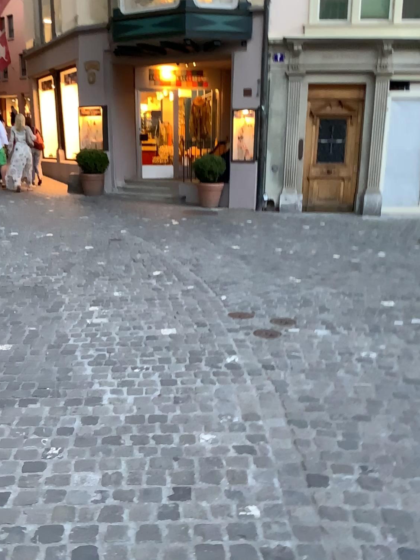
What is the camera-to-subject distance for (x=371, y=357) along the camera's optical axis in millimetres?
3624

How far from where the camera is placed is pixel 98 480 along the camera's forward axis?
2262 millimetres

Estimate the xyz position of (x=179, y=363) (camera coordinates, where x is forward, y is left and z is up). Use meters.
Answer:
(3.52, 0.18, -0.50)

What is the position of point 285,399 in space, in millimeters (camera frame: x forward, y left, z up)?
(3073, -390, -620)

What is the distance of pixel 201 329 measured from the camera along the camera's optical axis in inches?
163

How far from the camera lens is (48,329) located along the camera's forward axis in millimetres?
4064

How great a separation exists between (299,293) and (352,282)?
519mm

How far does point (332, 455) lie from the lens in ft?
8.31

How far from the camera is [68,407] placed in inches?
114

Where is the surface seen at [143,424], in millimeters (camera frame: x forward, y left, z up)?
(2745, 312, -676)

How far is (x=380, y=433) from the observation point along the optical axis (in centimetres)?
274

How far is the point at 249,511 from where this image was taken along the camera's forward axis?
2.11 m

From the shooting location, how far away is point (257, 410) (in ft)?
9.64

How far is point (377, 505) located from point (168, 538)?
795 millimetres

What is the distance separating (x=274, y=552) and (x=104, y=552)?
0.55m

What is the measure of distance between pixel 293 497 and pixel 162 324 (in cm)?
220
